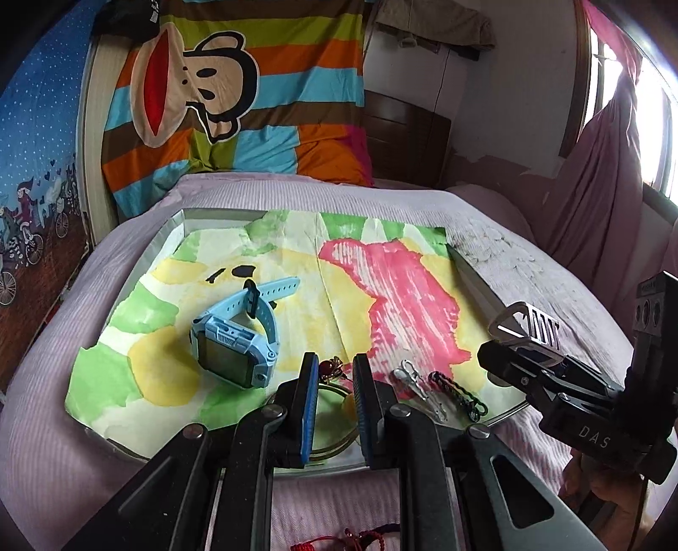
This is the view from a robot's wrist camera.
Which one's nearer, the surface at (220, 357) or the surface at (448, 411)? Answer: the surface at (220, 357)
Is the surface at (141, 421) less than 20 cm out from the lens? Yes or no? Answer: yes
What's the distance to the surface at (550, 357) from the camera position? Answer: 11.4 cm
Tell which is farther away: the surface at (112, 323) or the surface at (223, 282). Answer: the surface at (223, 282)
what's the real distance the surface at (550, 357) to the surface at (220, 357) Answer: 19.7 cm
